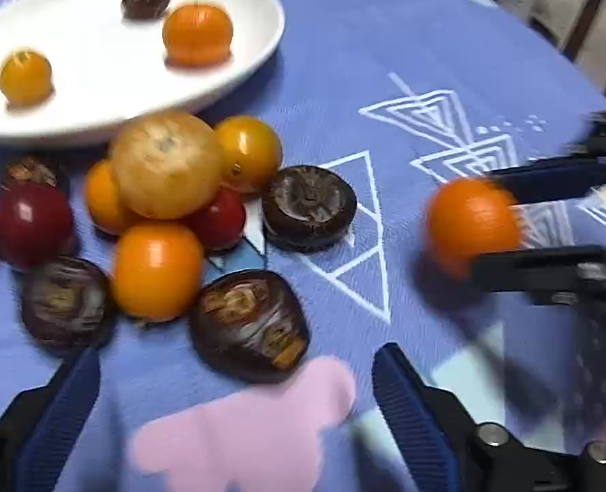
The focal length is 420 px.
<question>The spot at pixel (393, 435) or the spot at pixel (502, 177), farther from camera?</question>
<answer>Of the spot at pixel (393, 435) and the spot at pixel (502, 177), the one farther from the camera is the spot at pixel (502, 177).</answer>
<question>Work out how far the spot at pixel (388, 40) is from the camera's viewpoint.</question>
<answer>The z-distance from the camera to the spot at pixel (388, 40) is 31.1 centimetres.</answer>
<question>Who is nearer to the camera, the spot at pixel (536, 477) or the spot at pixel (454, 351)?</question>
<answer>Checking the spot at pixel (536, 477) against the spot at pixel (454, 351), the one with less depth is the spot at pixel (536, 477).</answer>
